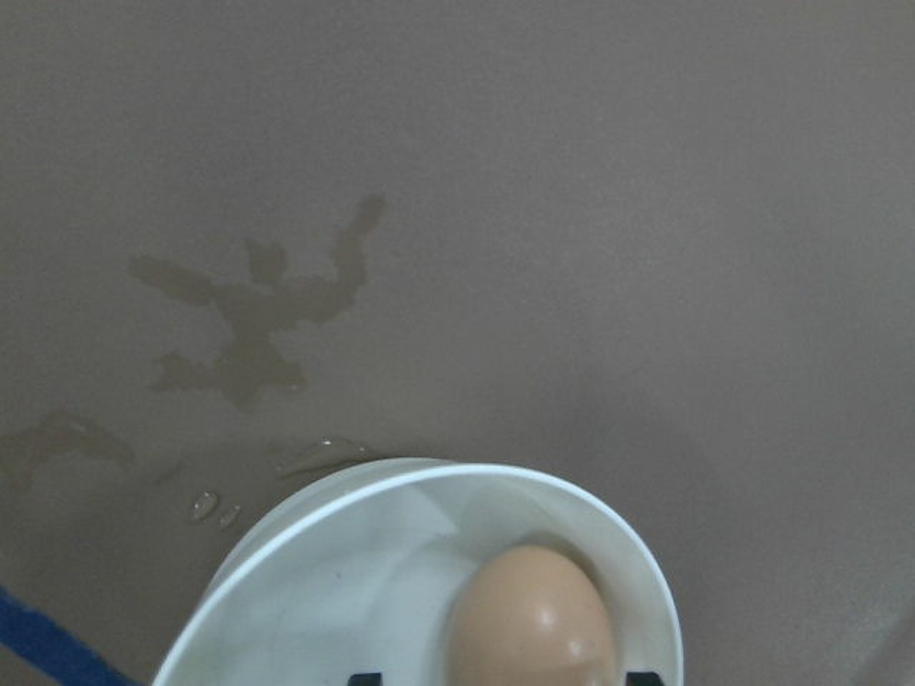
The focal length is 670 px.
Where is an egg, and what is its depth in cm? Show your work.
Position in the image: (529, 620)
Endpoints: (451, 615), (608, 615)
Span in the image = 608 − 451 = 157 px
Actual span ≈ 3.9 cm
Distance from the camera = focal length × actual span / span in the image = 670 × 3.9 / 157 = 16.6 cm
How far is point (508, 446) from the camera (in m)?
0.189
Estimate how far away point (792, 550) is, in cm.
23.7
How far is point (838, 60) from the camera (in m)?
0.216
